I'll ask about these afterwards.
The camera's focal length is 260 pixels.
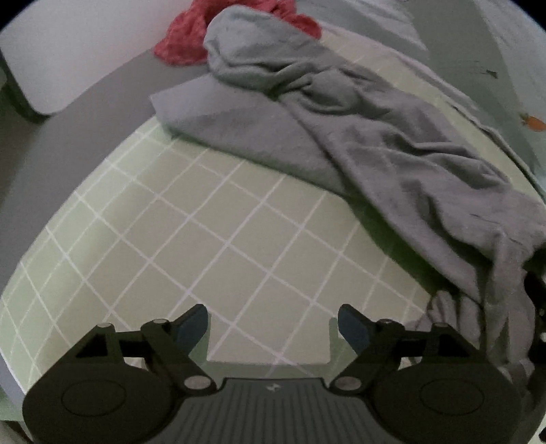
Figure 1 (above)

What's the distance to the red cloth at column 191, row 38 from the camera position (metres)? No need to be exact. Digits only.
0.25
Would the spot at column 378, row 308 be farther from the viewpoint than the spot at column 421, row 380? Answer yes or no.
Yes
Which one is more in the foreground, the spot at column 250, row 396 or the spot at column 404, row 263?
spot at column 250, row 396
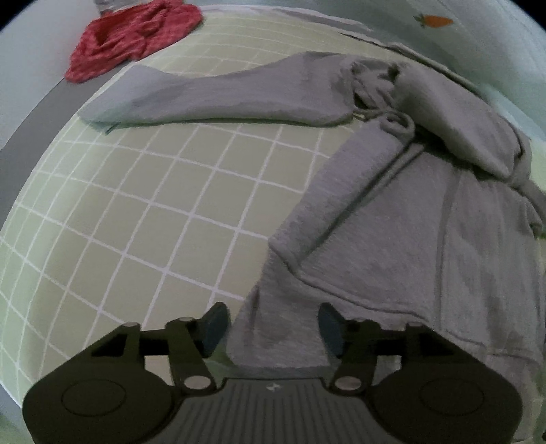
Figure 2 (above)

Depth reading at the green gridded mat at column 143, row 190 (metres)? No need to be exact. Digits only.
0.19
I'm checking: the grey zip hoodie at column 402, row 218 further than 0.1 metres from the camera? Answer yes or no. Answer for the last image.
Yes
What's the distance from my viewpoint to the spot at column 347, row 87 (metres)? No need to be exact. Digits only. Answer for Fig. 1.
0.23
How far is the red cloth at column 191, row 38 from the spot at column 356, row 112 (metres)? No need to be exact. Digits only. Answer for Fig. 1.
0.26
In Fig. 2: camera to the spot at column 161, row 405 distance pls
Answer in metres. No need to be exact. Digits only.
0.05
